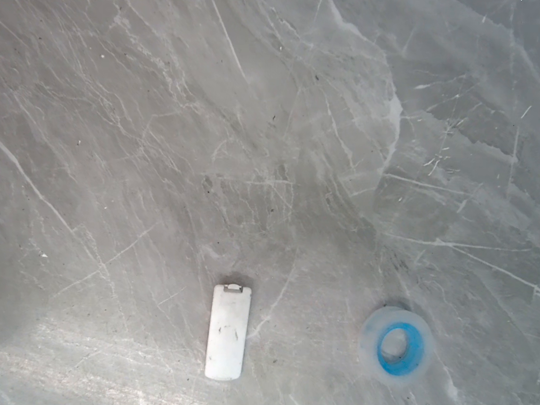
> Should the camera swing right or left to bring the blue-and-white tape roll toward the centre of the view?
right
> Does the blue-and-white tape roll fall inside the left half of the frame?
no
